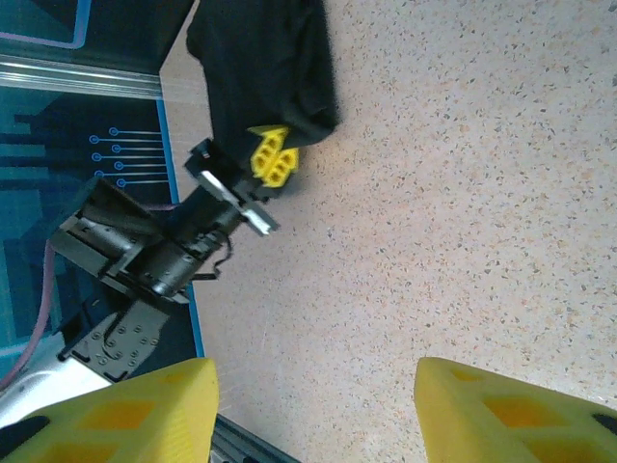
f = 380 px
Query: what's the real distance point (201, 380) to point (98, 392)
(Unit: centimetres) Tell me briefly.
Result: approx 2.0 centimeters
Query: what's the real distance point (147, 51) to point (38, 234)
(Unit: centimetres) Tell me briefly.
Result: approx 40.4 centimeters
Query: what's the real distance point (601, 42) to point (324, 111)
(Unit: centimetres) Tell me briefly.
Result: approx 21.4 centimeters
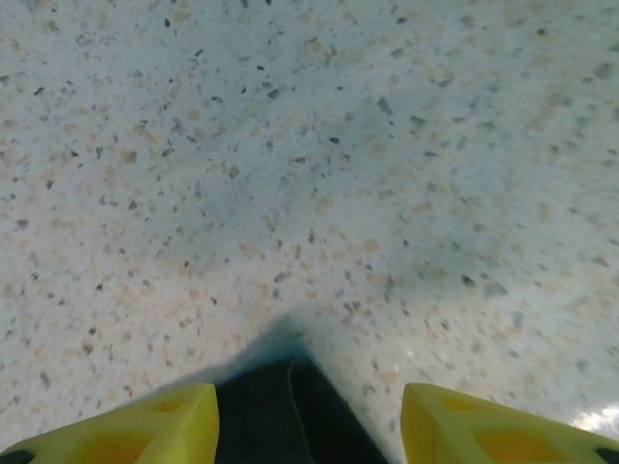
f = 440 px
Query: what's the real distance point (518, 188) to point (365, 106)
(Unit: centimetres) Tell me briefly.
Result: approx 4.1 centimeters
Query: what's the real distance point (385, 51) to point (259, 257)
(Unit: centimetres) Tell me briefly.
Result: approx 6.0 centimeters
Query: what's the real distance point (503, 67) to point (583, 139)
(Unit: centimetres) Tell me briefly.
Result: approx 2.5 centimeters
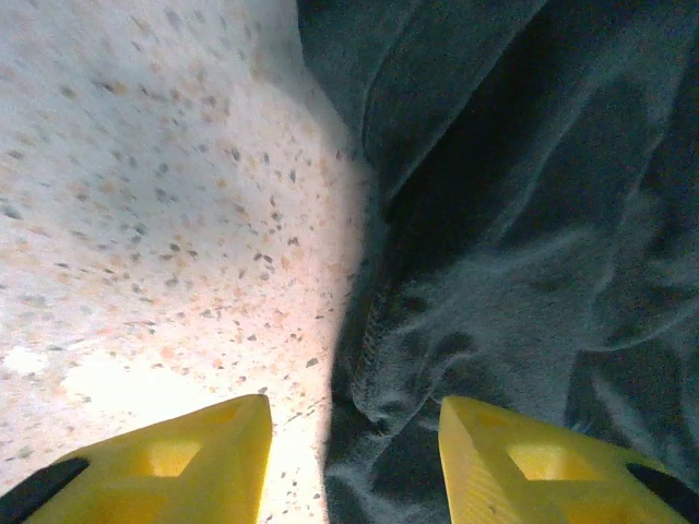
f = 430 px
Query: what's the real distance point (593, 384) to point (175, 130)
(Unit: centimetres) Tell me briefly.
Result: approx 20.0 centimeters
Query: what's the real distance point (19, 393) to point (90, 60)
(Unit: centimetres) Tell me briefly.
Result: approx 9.1 centimeters
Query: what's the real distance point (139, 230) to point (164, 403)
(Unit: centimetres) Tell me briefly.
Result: approx 5.6 centimeters
